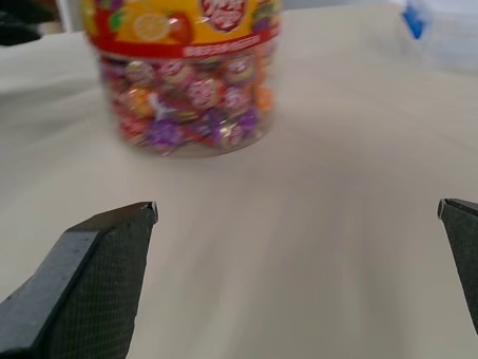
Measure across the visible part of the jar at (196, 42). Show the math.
Actual size ≈ 12.4 cm
Endpoints: (90, 42), (274, 42)
Size in the image = 274 − 90 = 184 px
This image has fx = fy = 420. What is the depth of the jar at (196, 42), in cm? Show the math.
Depth = focal length × actual size ÷ size in the image = 420 × 12.4 ÷ 184 = 28.3 cm
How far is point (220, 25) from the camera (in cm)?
26.0
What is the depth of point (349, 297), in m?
0.194
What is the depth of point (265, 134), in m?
0.335
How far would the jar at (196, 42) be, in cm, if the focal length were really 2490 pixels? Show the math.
Depth = focal length × actual size ÷ size in the image = 2490 × 12.4 ÷ 184 = 167.8 cm
